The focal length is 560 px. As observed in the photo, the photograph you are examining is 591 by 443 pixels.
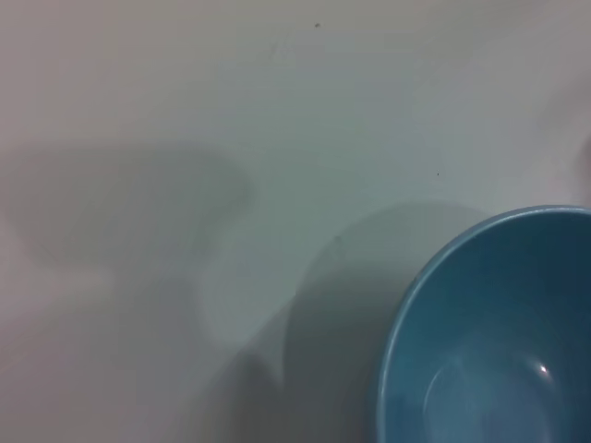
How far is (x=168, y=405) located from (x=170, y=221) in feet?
0.235

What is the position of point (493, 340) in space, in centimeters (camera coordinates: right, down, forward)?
(7.7, 4.4, 21.5)

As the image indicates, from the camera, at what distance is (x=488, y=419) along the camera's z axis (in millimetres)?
212

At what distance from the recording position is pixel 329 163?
0.250 meters

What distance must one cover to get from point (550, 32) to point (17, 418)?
0.298 m

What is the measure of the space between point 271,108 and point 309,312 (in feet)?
0.306

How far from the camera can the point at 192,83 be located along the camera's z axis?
0.825 ft

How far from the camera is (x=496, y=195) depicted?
258mm

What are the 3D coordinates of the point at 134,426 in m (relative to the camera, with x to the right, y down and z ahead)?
(-0.057, 0.075, 0.208)

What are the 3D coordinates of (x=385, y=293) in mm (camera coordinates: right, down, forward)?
(40, 29, 236)

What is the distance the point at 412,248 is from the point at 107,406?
0.450 feet

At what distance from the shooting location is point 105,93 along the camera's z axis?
0.800 feet

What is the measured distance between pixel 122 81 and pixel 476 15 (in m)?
0.178

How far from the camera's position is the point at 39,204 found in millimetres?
226

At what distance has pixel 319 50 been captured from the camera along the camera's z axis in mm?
267

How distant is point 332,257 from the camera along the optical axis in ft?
0.779

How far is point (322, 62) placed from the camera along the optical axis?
265 mm

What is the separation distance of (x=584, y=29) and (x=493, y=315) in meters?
0.178
